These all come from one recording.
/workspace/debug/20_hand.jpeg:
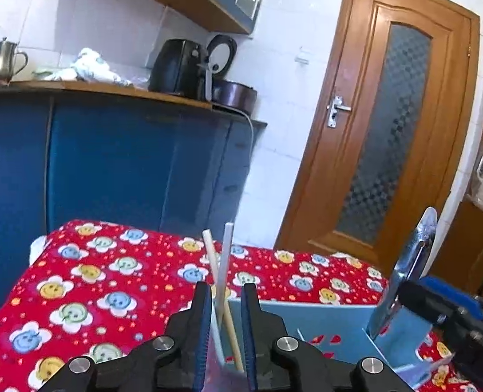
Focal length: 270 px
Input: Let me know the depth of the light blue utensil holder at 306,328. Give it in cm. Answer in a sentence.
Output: In camera coordinates, the light blue utensil holder at 306,328 has a depth of 16.9 cm.
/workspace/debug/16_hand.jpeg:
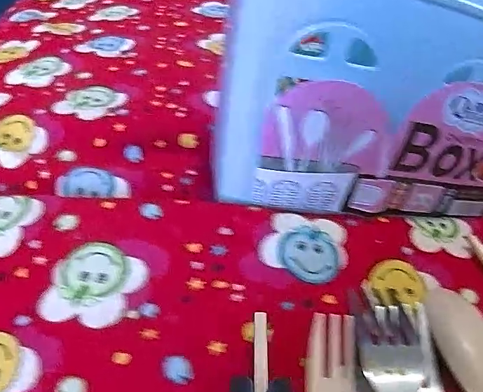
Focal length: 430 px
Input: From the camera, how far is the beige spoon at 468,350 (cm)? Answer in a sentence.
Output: Along the camera's viewing axis, the beige spoon at 468,350 is 14.1 cm out.
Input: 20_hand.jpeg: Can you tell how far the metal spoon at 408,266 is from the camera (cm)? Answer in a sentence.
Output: In camera coordinates, the metal spoon at 408,266 has a depth of 15.6 cm.
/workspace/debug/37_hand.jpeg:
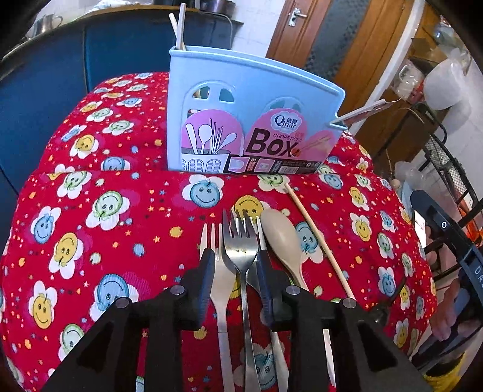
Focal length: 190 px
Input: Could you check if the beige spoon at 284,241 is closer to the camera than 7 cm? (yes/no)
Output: no
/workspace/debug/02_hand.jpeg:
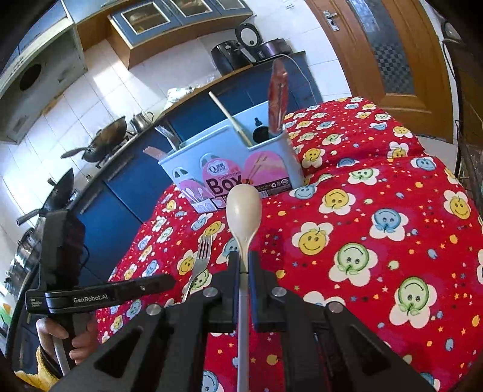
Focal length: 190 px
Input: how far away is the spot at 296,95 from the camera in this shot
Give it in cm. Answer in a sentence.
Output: The spot at 296,95 sits 111.2 cm from the camera.
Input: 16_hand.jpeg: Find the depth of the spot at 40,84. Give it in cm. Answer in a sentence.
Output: The distance between the lens and the spot at 40,84 is 24.8 cm.
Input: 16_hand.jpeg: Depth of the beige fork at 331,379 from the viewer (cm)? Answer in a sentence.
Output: The distance between the lens and the beige fork at 331,379 is 13.7 cm.
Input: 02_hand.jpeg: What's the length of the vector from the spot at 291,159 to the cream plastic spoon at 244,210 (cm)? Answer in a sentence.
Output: Taking depth into account, the spot at 291,159 and the cream plastic spoon at 244,210 are 11.8 cm apart.
